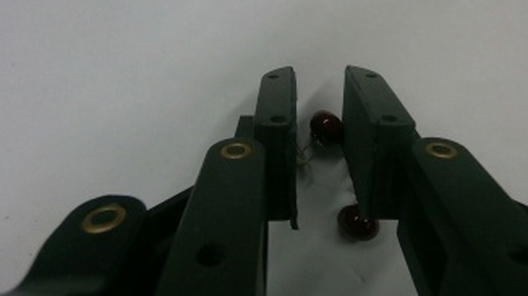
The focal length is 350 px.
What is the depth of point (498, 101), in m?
0.113
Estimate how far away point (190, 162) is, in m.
0.112
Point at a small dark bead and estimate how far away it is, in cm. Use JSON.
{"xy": [358, 228], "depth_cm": 9.5}
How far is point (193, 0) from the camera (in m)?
0.131
